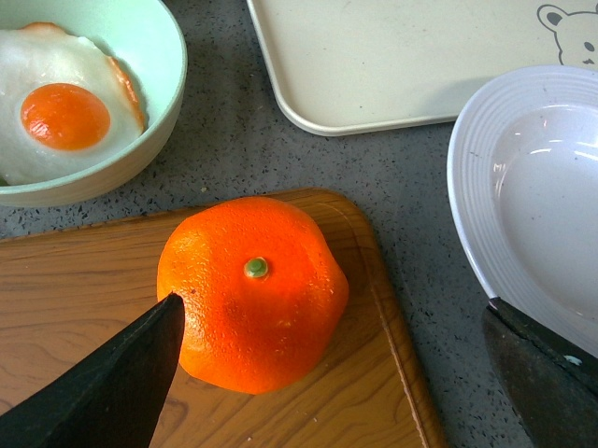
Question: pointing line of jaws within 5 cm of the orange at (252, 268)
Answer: yes

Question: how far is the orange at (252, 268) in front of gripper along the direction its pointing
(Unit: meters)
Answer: approximately 0.020 m

